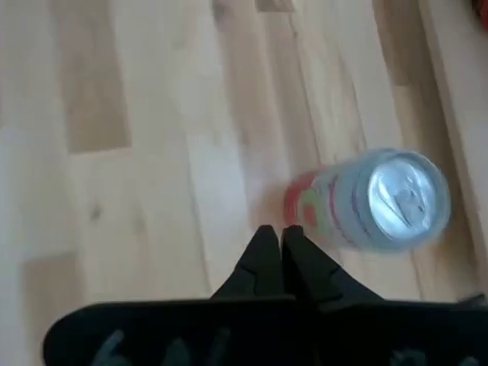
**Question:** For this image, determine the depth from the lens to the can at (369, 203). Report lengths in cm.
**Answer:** The depth is 18.3 centimeters.

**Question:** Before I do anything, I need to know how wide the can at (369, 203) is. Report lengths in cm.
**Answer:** 5.8 centimeters or so.

